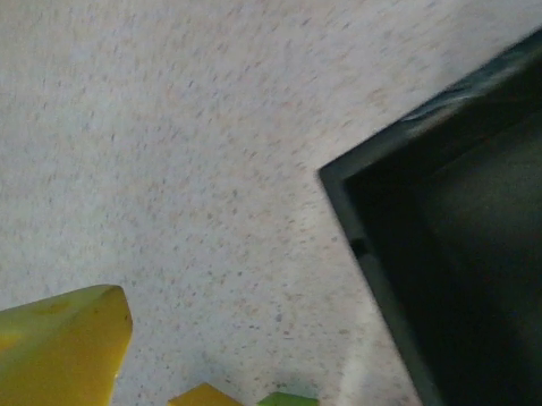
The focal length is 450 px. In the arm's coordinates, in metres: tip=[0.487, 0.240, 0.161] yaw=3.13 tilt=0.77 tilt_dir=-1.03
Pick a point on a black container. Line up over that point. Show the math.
Black container: pixel (541, 177)
Where the gripper would land: (475, 257)
Gap right in the image ≈ 0.033 m
Gap up in the image ≈ 0.037 m
Image right, in the arm's axes = (cos(yaw), sin(yaw)) = (cos(3.13), sin(3.13)) = (-1.000, 0.012)
Image up, in the arm's axes = (-sin(yaw), cos(yaw)) = (-0.012, -1.000)
Move = gap right × image right + gap up × image up = 0.033 × (-1.000, 0.012) + 0.037 × (-0.012, -1.000) = (-0.033, -0.037) m
Goal = tip + move = (0.487, 0.240) + (-0.033, -0.037) = (0.454, 0.203) m
Length of the move = √((-0.033)² + (-0.037)²) = 0.050 m
Already lined up (within 0.02 m)? 0.050 ≥ 0.02, so no
